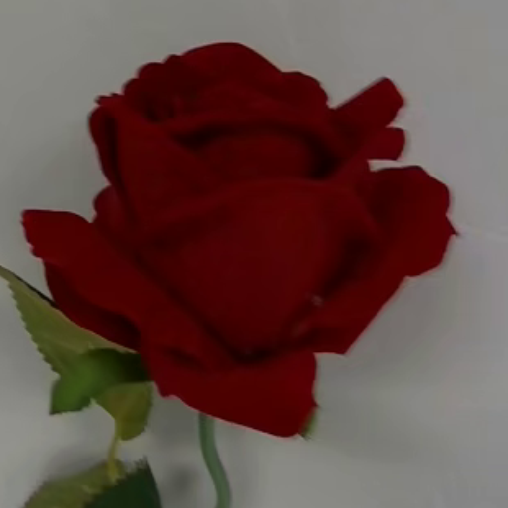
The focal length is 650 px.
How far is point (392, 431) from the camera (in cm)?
19.9
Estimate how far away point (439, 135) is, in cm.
17.5
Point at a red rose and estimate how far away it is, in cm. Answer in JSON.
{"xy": [231, 223], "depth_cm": 11.4}
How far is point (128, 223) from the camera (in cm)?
12.4
